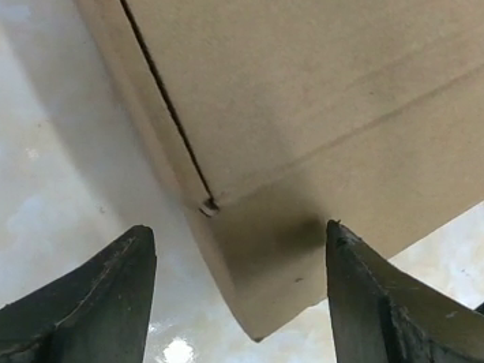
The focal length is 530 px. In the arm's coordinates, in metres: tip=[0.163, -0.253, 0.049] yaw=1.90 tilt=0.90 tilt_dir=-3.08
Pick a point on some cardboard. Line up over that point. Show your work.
Cardboard: at (356, 33)
Going straight down, the gripper lands at: (238, 238)
Gap right in the picture ≈ 0.027 m
Gap up in the picture ≈ 0.055 m
Picture right, in the arm's axes = (cos(yaw), sin(yaw)) = (cos(1.90), sin(1.90)) = (-0.323, 0.946)
Picture up, in the arm's axes = (-sin(yaw), cos(yaw)) = (-0.946, -0.323)
Move = gap right × picture right + gap up × picture up = 0.027 × (-0.323, 0.946) + 0.055 × (-0.946, -0.323) = (-0.061, 0.008) m
Target = tip + move = (0.163, -0.253) + (-0.061, 0.008) = (0.102, -0.245) m
Length of the move = √((-0.061)² + 0.008²) = 0.062 m
Lined up to begin with (within 0.02 m)? 0.062 ≥ 0.02, so no
